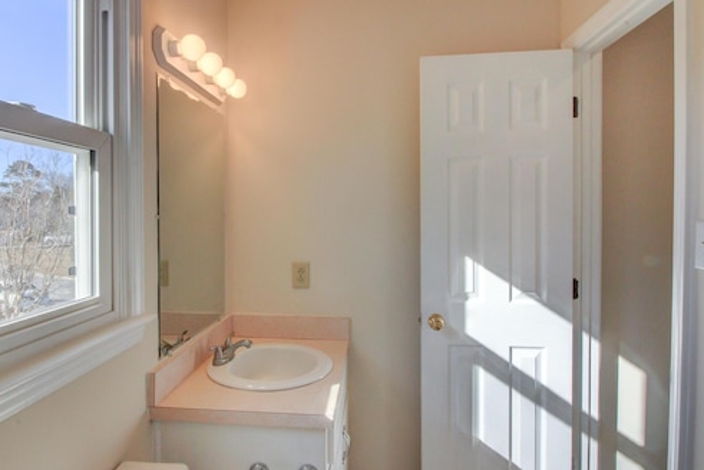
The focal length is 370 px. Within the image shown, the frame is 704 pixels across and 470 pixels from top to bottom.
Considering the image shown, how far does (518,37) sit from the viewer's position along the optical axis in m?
1.64

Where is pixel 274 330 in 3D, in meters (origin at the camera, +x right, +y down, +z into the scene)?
(-0.36, 0.44, 1.70)

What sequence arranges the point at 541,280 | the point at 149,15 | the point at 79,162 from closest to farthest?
1. the point at 79,162
2. the point at 149,15
3. the point at 541,280

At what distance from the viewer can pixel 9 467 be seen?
2.11 ft

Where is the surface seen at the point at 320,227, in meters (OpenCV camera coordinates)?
(-0.15, -0.04, 1.69)

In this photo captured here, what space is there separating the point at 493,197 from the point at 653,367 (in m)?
0.99

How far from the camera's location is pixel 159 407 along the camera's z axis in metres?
1.07

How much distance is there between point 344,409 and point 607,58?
1.80 metres

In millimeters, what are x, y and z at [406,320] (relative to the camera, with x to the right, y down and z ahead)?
(240, 384, 1689)

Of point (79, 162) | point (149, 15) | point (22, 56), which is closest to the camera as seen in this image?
point (22, 56)

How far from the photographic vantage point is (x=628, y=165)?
5.17 ft

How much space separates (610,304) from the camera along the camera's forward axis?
1.62 metres

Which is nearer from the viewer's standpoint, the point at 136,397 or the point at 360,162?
the point at 136,397

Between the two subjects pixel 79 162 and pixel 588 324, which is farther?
pixel 588 324

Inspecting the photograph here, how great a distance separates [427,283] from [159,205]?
3.45 feet

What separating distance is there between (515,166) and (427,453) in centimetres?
124

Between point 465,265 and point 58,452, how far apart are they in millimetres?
1378

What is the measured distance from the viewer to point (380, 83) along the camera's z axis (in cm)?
166

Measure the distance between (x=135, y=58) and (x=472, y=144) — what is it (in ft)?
3.99

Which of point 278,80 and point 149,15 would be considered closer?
point 149,15

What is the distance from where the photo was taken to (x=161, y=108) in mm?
1129

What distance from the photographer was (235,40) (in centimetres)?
167

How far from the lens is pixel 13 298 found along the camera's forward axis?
70cm
